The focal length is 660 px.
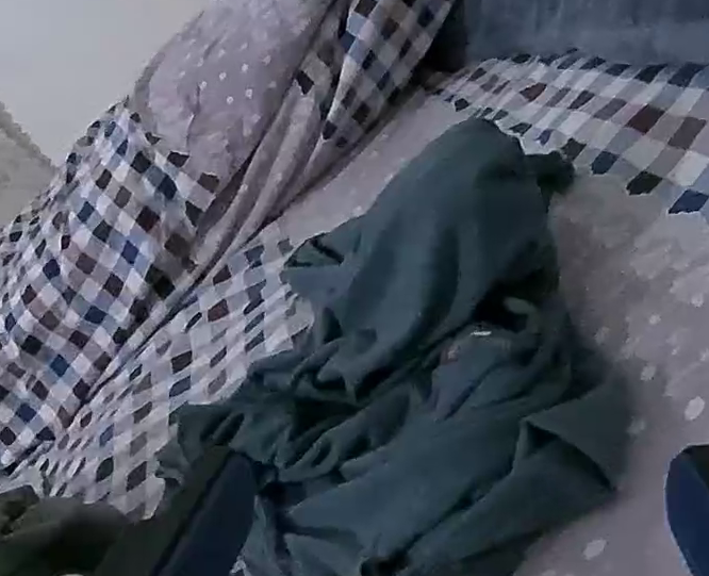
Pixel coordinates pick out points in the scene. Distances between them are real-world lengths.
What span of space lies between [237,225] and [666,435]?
62.8 cm

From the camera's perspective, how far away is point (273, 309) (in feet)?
1.978

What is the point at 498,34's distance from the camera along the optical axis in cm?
73.7

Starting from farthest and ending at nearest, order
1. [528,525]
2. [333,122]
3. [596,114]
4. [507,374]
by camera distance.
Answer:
[333,122] → [596,114] → [507,374] → [528,525]

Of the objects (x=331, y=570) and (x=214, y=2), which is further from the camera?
(x=214, y=2)

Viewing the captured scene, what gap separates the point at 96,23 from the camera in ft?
3.629

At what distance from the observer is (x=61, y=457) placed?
0.713 m

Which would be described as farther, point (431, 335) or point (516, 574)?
point (431, 335)

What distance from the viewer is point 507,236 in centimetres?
31.3

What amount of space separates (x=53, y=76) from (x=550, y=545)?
1.219 metres

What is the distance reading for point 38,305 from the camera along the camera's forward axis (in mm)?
793

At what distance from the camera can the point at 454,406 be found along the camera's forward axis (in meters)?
0.284

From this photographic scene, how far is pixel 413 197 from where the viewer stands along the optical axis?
0.325 m

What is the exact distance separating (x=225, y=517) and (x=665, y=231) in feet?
1.020

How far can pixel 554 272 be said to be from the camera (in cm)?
35.2

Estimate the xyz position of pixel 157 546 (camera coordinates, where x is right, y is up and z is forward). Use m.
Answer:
(-0.030, -0.037, 0.087)

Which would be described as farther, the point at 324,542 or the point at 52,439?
the point at 52,439

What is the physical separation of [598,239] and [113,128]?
2.292 ft

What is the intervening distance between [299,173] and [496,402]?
56.0cm

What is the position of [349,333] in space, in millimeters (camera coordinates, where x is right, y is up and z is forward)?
(-3, -25, 353)

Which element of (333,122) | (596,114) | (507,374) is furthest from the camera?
(333,122)

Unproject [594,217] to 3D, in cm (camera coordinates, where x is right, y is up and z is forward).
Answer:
(15.0, 4.4, 39.0)

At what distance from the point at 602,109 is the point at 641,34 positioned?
2.74 inches
